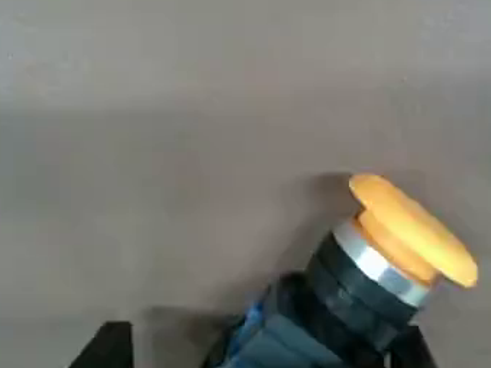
**The yellow-orange cap at pixel 396,223: left or right of the hand? Tell me briefly.**
The answer is right.

